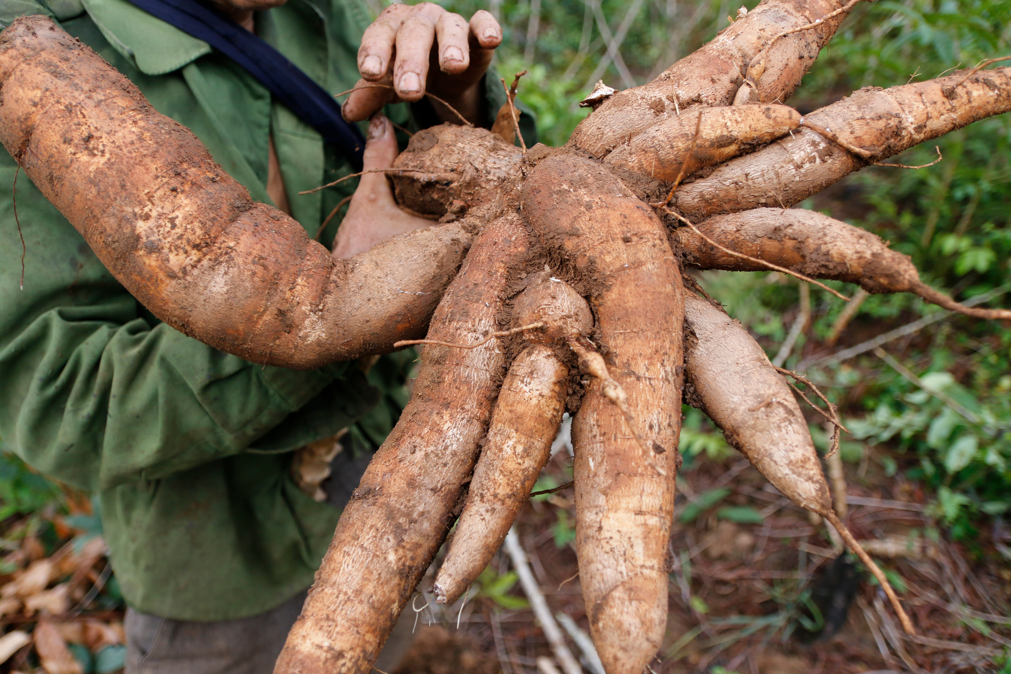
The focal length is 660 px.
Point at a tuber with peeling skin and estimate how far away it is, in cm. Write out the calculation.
Position in the image: (760, 417)
Opposite edges: (684, 296), (912, 633)
Apparent size = sqrt((912 - 684)^2 + (633 - 296)^2) = 407 px
Real size: about 17.8 cm
Depth = focal length * real size / apparent size = 660 * 17.8 / 407 = 28.9 cm
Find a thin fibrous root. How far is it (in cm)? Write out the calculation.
Position in the image: (754, 259)
Opposite edges: (663, 210), (847, 301)
Apparent size = sqrt((847 - 663)^2 + (301 - 210)^2) = 205 px
Real size: about 9.1 cm
Depth = focal length * real size / apparent size = 660 * 9.1 / 205 = 29.3 cm
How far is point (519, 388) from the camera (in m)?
0.28
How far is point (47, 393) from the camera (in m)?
0.34
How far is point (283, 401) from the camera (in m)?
0.35
